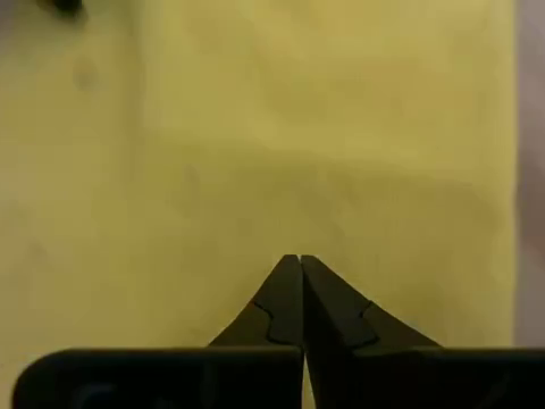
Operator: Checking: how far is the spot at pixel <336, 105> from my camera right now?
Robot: Somewhere near 12.9 cm.
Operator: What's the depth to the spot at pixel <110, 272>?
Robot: About 12.2 cm from the camera.
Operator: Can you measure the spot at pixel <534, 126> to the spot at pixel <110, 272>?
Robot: About 15.2 cm, straight-line.
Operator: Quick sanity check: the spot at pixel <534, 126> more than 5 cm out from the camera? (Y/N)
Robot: Y.
